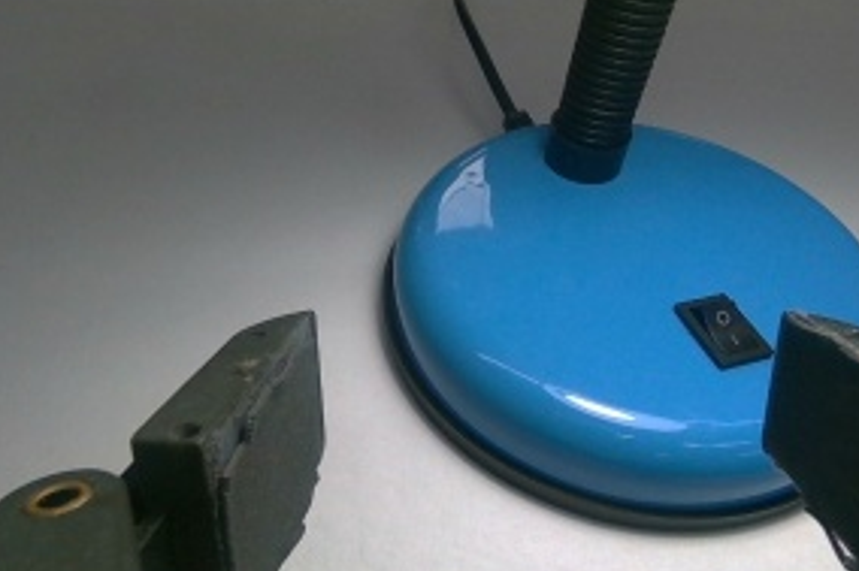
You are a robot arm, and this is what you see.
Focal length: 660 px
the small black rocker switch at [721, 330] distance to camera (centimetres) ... 15.5
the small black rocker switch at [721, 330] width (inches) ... 0.8
